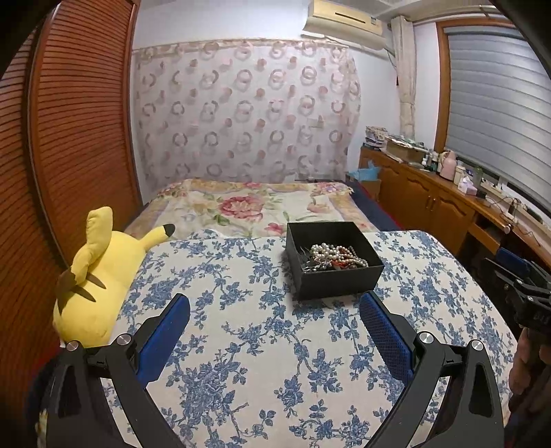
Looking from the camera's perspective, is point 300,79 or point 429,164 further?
point 300,79

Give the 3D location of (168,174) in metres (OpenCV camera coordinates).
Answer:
(-1.123, -0.626, 1.968)

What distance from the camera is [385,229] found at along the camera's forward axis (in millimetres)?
1028

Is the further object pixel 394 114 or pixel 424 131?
pixel 394 114

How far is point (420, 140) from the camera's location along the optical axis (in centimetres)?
164.5

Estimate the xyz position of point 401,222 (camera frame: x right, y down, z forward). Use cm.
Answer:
(110.9, -10.6, 162.8)

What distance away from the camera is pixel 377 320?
0.285ft

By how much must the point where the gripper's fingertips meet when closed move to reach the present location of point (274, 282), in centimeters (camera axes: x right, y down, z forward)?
(-0.1, 4.1, 19.5)

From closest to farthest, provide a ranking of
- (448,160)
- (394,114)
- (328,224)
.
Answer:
(328,224) → (448,160) → (394,114)

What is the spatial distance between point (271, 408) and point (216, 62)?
7.520 feet

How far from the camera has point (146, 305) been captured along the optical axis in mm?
266

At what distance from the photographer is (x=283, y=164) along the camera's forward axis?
7.015ft

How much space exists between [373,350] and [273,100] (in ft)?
6.958

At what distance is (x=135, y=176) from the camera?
107.3cm

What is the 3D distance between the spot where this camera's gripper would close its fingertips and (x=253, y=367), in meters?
0.143

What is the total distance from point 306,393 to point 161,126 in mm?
2273

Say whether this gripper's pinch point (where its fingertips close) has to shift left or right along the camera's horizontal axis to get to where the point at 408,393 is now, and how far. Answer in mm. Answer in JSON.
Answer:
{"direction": "right", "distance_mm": 38}

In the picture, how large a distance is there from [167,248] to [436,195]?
1.649 meters

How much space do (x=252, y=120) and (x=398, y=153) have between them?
1.407 meters

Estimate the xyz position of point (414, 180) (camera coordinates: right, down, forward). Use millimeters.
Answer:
(1133, -439, 1412)

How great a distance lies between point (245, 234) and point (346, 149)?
1731mm

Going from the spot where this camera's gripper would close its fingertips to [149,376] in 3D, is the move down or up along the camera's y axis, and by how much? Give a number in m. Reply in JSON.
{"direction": "down", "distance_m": 0.019}

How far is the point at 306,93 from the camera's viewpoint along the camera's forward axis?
175.7cm

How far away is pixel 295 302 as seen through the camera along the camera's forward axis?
29.4 centimetres

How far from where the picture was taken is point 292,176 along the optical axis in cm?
221.6

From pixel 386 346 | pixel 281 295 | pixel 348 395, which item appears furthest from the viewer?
pixel 281 295
